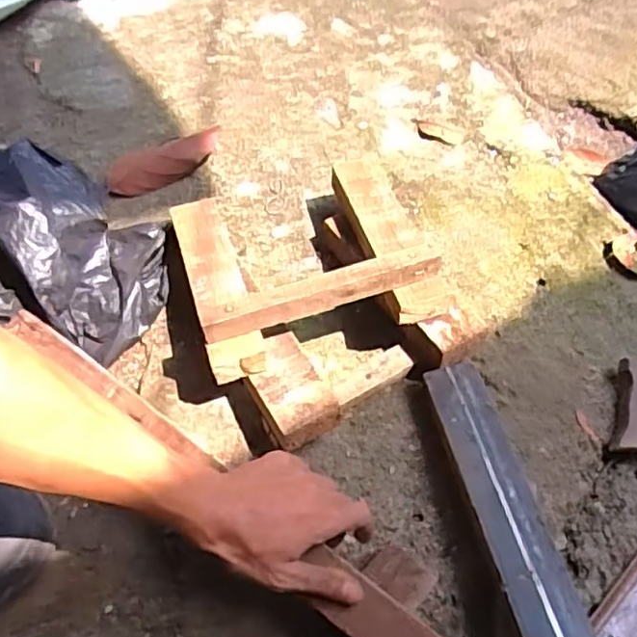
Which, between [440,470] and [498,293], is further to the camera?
[498,293]

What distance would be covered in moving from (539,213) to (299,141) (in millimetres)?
331

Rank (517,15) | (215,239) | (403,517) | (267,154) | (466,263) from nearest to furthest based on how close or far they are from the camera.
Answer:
(403,517) < (215,239) < (466,263) < (267,154) < (517,15)

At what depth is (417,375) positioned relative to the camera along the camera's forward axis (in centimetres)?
66.0

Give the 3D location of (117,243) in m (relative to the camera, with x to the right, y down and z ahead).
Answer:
(-0.237, -0.089, 0.734)

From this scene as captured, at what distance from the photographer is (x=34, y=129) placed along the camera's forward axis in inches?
33.56

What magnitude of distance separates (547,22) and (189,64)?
1.919ft

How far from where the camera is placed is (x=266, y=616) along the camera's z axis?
0.56 meters

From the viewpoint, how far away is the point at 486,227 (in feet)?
2.54

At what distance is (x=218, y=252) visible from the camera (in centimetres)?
65.7

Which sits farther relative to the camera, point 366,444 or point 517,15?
point 517,15

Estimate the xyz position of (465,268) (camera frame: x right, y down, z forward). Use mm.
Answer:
(177, -61, 743)

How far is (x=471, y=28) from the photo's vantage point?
38.95 inches

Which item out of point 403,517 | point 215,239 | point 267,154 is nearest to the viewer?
point 403,517

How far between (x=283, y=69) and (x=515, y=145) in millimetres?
357

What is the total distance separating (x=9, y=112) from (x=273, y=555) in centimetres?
71.4

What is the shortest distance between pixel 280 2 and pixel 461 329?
0.68m

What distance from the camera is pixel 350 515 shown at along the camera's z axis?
1.593 ft

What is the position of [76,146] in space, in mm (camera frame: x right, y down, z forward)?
(-320, -228, 824)

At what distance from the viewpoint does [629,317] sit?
0.71 m

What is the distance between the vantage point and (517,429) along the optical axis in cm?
64.7

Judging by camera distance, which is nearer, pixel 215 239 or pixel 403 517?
pixel 403 517

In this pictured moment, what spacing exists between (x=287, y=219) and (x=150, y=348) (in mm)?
229
